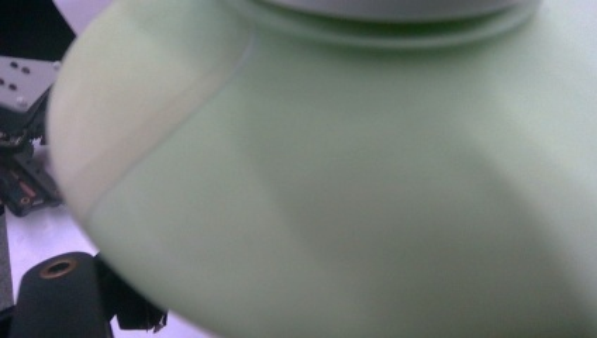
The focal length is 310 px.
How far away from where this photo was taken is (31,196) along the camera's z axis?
0.809ft

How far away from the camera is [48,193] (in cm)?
25.4

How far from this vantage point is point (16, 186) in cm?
24.2
